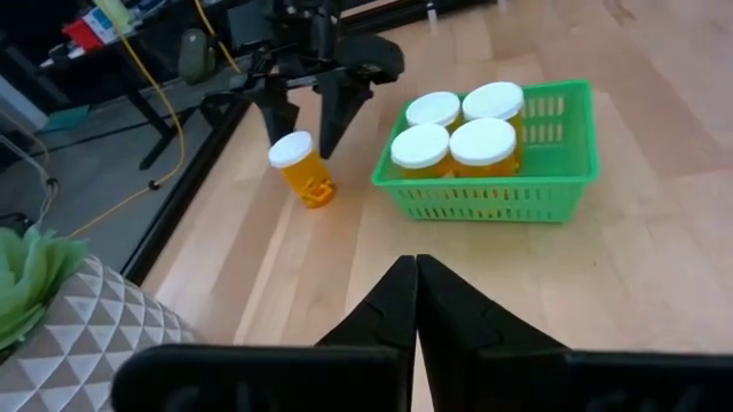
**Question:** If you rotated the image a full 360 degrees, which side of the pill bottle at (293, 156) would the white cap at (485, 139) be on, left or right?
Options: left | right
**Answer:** right

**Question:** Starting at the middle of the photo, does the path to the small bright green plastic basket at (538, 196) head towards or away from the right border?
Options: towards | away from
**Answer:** towards

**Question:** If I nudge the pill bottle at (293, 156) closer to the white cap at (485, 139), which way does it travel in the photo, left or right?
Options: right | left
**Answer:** right

